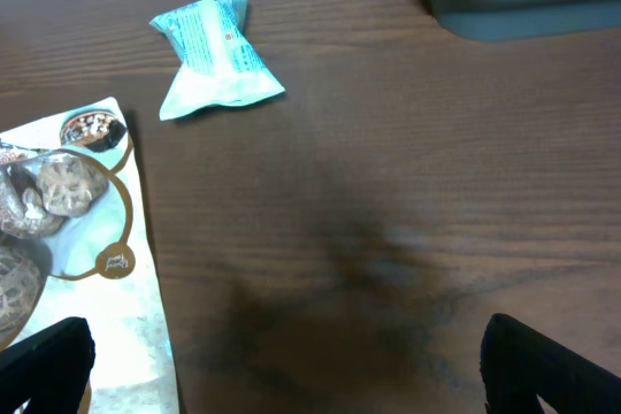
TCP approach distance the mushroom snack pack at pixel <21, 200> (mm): 130
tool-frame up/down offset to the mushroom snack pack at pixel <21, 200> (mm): down: 22
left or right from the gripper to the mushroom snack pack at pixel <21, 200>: left
